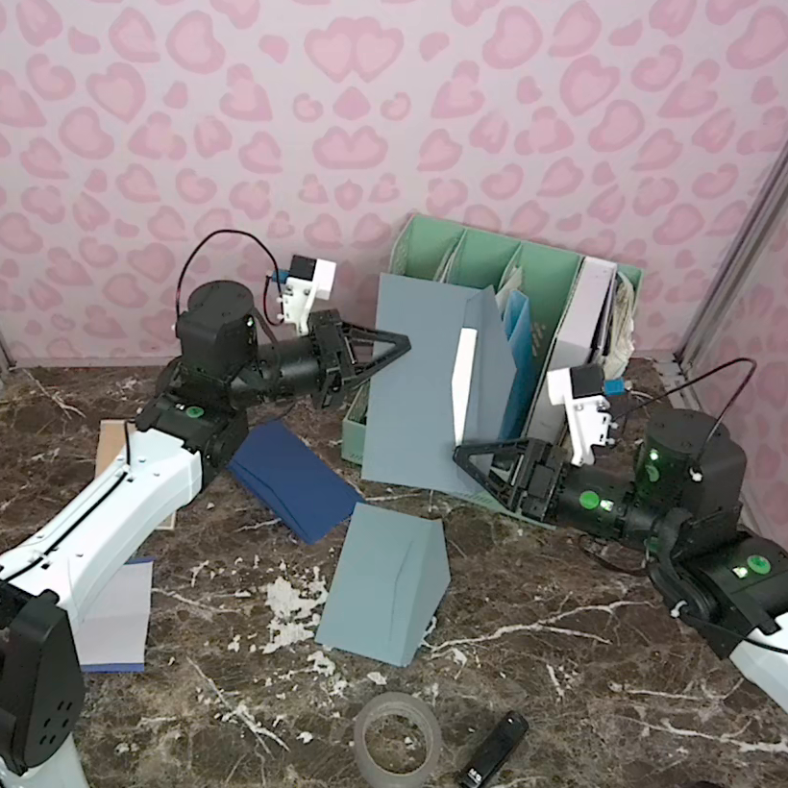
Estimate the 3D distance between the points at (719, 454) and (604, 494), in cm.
10.5
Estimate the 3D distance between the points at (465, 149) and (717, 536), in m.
0.648
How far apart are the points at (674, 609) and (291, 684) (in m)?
0.489
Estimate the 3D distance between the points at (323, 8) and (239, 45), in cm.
11.2
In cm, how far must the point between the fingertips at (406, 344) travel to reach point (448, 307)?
6.2
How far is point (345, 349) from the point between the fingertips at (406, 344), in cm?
7.2
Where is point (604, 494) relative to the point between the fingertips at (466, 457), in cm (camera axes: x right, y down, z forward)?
9.5, 2.6, -9.5
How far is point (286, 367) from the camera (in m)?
0.670
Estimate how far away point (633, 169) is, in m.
1.012
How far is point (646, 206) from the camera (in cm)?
105.4
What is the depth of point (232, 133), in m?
0.978
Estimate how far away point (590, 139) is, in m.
0.980
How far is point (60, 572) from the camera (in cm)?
48.7
